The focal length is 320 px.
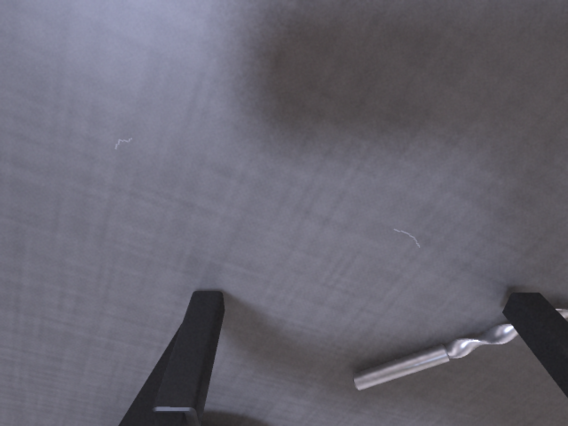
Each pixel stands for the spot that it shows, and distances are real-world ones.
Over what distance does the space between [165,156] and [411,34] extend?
0.195 ft

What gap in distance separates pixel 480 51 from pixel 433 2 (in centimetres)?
1.5

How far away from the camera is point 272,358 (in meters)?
0.115

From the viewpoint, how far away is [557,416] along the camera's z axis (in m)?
0.140

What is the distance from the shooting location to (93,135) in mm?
73

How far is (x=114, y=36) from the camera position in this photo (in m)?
0.064

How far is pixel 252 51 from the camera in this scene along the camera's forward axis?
0.066 metres

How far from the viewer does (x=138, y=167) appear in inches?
3.06

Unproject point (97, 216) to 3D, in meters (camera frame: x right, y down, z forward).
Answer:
(-0.049, 0.001, 0.084)

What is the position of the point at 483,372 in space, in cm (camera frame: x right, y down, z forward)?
(7.6, 6.0, 12.3)

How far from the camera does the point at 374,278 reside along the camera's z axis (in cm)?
9.7

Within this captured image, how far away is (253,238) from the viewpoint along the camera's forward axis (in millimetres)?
89

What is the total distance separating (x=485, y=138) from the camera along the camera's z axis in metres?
0.077

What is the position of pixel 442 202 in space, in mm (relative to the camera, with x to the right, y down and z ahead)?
(42, -3, 85)
